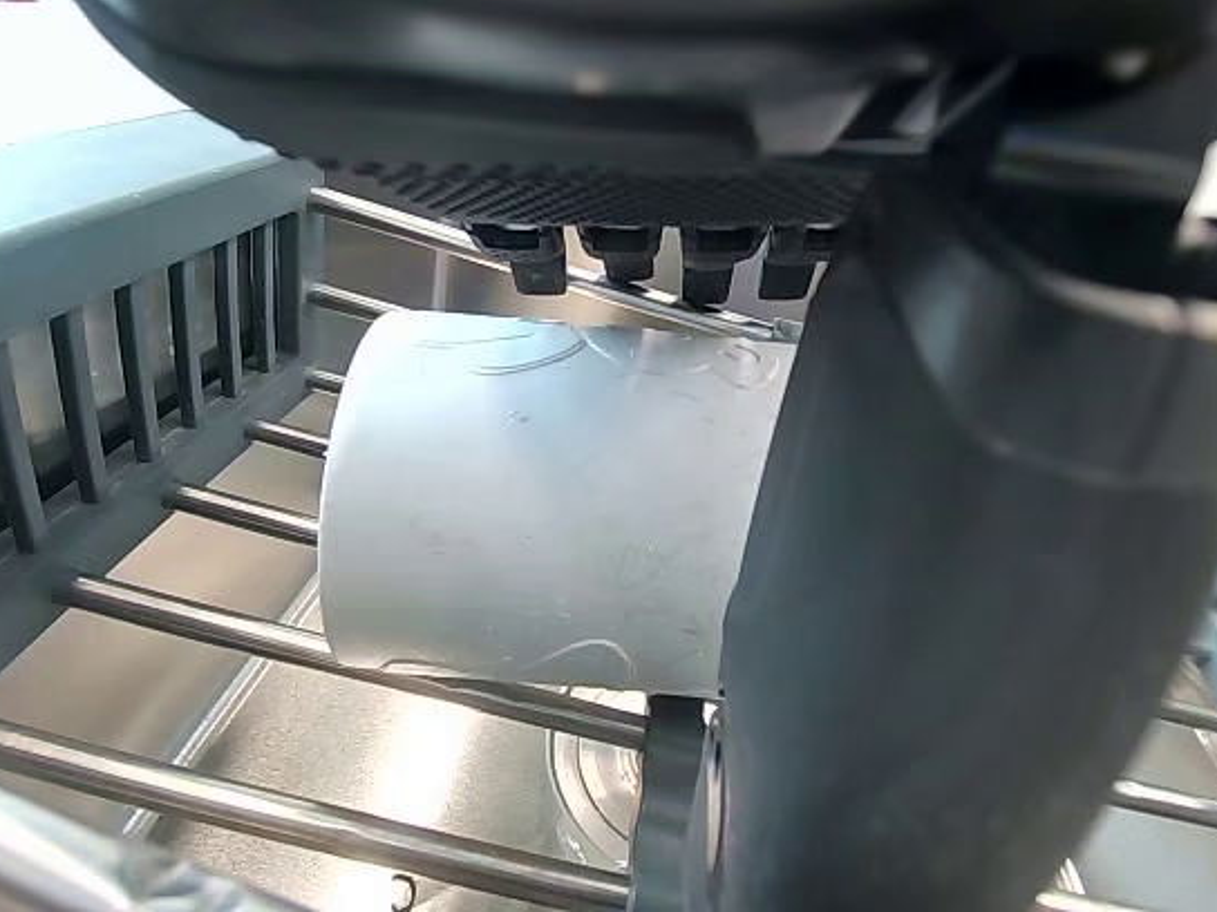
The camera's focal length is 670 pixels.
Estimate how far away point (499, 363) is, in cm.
11.0
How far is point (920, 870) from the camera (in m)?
0.063
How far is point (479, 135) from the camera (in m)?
0.054
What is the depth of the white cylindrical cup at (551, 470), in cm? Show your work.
Physical span: about 5.9 cm
Edges: (531, 681), (566, 325)
Apparent span = sqrt((566 - 531)^2 + (681 - 325)^2) = 358 px
Distance = focal length * physical span / apparent span = 670 * 5.9 / 358 = 11.0 cm
